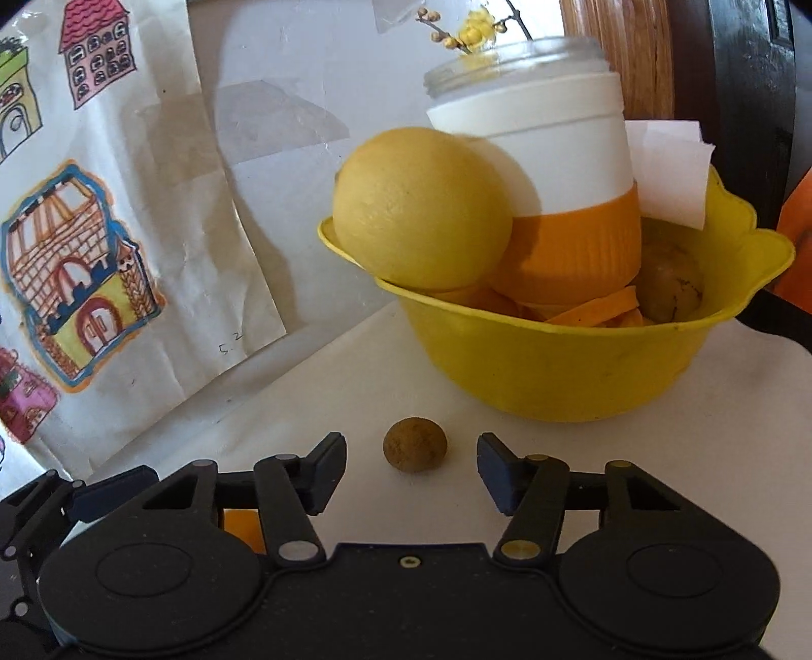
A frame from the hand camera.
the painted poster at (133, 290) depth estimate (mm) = 156
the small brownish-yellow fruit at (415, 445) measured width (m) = 0.030
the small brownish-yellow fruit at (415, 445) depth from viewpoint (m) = 0.170
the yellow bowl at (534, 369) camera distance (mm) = 126
